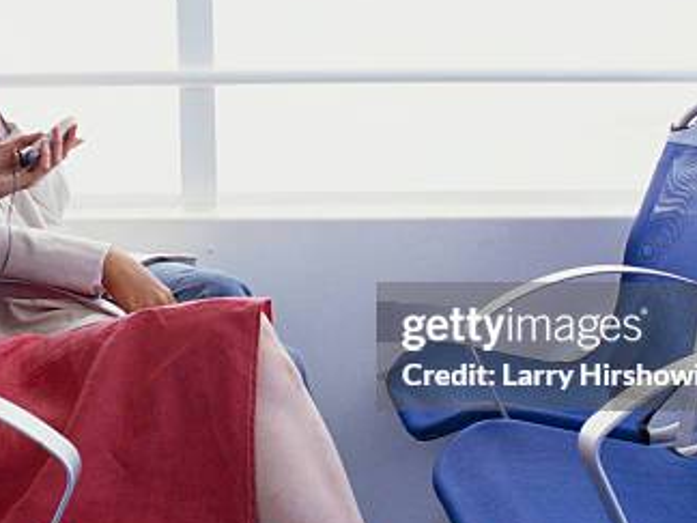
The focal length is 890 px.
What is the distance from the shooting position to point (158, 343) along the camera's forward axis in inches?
44.8

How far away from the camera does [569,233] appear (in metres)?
2.23

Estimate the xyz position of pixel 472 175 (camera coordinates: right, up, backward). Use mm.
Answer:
(340, 241, -2519)

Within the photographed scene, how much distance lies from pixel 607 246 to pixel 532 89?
527 mm

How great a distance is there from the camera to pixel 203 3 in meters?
2.29

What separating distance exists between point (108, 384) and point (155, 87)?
1296mm

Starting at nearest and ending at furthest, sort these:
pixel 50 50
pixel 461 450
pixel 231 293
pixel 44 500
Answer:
pixel 44 500
pixel 461 450
pixel 231 293
pixel 50 50

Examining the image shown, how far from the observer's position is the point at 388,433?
2263mm

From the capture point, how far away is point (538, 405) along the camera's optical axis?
5.67 feet

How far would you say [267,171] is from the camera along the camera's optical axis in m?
2.45

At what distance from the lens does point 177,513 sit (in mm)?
1077

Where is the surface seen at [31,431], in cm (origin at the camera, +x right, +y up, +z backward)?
(-33, -18, -92)

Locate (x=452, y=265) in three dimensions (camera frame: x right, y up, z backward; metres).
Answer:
(0.25, -0.01, -2.23)

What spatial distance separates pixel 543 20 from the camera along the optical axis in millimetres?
2533

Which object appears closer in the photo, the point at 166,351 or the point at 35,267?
the point at 166,351

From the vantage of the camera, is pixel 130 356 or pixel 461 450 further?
pixel 461 450

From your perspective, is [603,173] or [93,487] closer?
[93,487]

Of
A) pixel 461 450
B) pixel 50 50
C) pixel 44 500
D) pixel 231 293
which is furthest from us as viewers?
pixel 50 50

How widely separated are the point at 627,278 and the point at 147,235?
3.62 ft

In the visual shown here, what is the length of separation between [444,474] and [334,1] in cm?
148

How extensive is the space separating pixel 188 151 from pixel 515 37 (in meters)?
0.97

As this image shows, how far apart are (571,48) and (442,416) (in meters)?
1.27

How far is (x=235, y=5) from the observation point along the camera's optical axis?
2357mm
